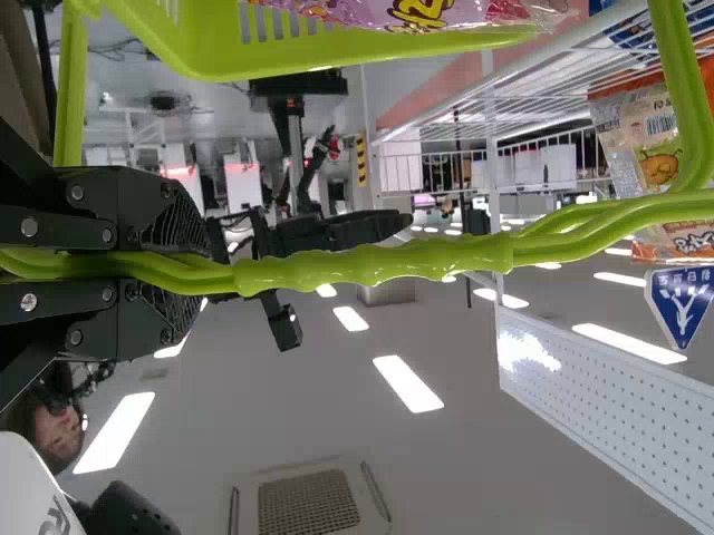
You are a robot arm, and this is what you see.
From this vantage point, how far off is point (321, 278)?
Approximately 15.0cm
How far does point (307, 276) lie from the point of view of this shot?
Approximately 15.0cm
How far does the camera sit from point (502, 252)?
Approximately 14.5cm
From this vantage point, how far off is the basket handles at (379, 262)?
Approximately 14.9cm
